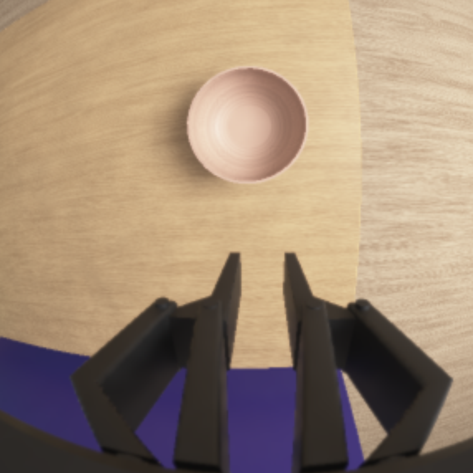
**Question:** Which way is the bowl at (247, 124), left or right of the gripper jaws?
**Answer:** left

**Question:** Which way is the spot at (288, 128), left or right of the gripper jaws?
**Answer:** right

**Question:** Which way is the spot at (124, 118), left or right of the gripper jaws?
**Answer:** left

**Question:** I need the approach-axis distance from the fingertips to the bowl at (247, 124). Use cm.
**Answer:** 26

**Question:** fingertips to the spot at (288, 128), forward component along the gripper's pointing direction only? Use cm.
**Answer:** 25

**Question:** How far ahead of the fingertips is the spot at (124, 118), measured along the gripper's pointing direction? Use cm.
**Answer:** 27

